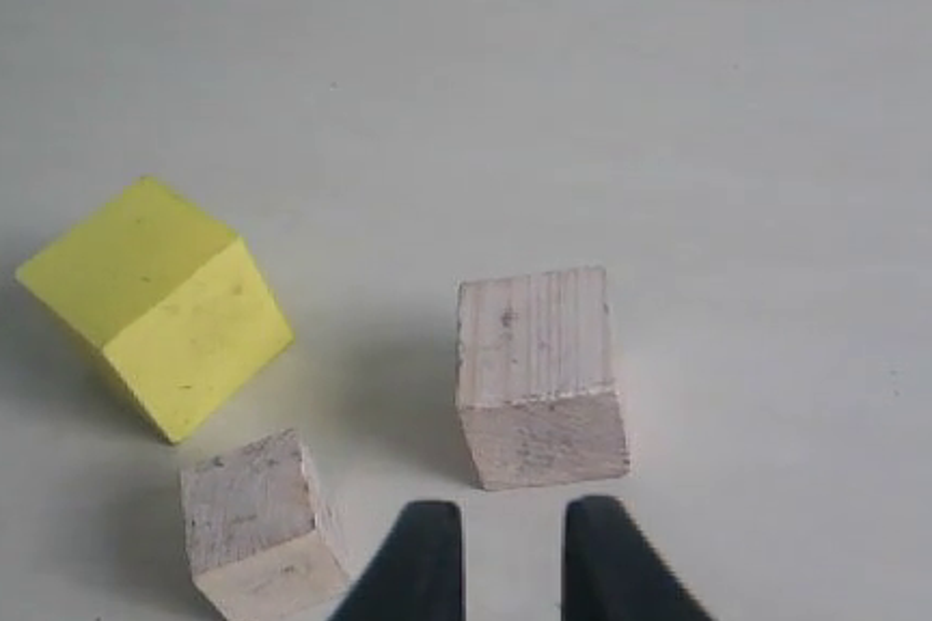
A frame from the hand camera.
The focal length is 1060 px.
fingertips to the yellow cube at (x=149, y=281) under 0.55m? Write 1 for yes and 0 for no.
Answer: 1
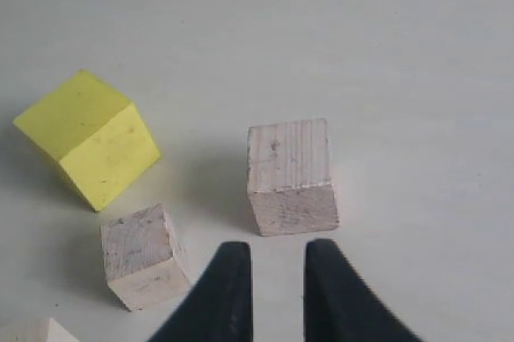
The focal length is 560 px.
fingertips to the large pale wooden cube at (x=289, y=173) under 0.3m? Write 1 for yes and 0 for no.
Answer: 1
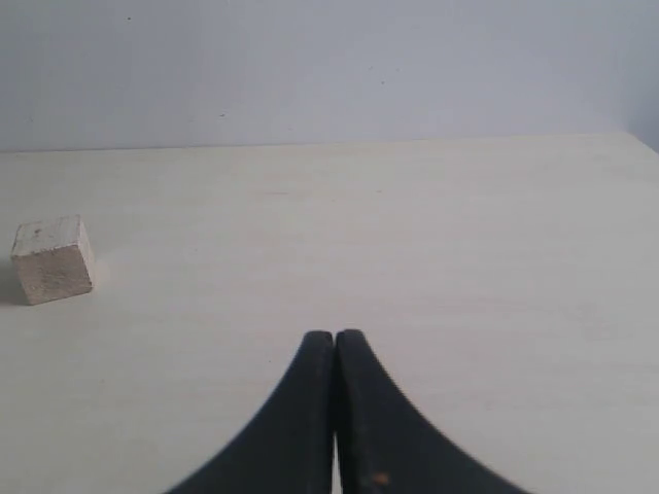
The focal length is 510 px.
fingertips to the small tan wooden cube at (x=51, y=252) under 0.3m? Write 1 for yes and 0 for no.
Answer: 0
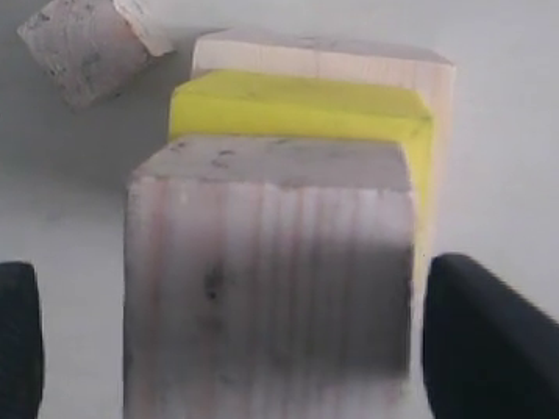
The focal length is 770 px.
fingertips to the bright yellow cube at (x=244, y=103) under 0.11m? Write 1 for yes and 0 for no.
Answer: 1
